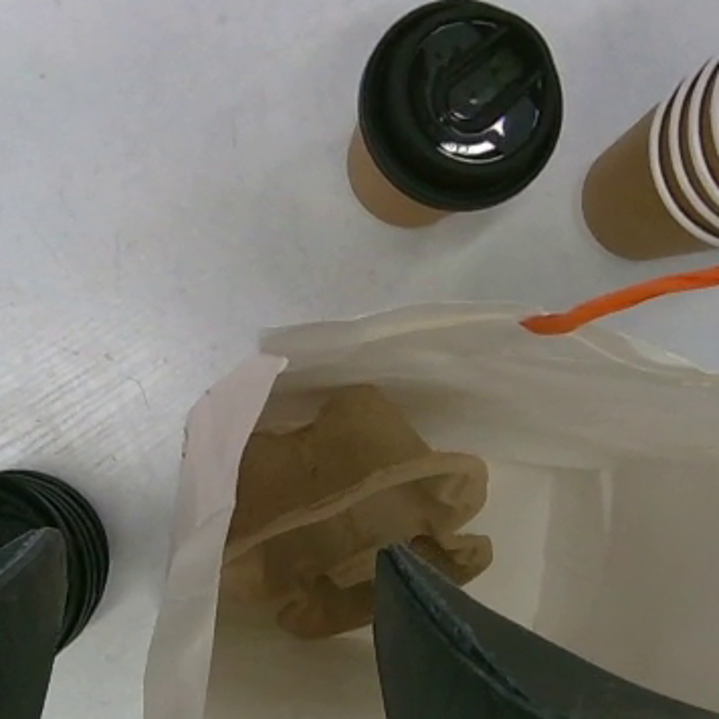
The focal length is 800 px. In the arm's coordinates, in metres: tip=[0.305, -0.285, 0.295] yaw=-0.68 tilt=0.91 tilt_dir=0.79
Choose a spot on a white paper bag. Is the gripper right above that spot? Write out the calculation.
White paper bag: pixel (687, 524)
Going straight down, the gripper lands at: (209, 546)
Gap right in the image ≈ 0.209 m
Gap up in the image ≈ -0.003 m
Image right, in the arm's axes = (cos(yaw), sin(yaw)) = (cos(-0.68), sin(-0.68)) = (0.778, -0.629)
Image up, in the arm's axes = (-sin(yaw), cos(yaw)) = (0.629, 0.778)
Move = gap right × image right + gap up × image up = 0.209 × (0.778, -0.629) + (-0.003) × (0.629, 0.778) = (0.161, -0.134) m
New position = tip + move = (0.305, -0.285) + (0.161, -0.134) = (0.466, -0.419) m
Length of the move = √(0.161² + (-0.134)²) = 0.209 m
Lined up (within 0.02 m)? 0.209 ≥ 0.02, so no
